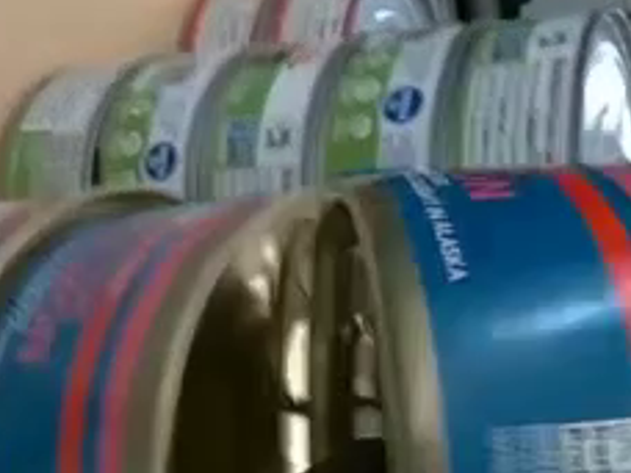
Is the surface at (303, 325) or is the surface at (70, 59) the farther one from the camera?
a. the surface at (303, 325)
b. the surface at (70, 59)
b
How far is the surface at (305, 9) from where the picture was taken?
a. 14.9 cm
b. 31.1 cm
b
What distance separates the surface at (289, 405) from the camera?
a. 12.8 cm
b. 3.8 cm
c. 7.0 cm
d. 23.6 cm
a
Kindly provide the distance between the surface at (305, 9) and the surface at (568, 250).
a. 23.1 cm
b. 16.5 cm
a
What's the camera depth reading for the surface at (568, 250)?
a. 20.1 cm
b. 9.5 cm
b
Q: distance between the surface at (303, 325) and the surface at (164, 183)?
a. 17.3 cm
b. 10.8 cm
b
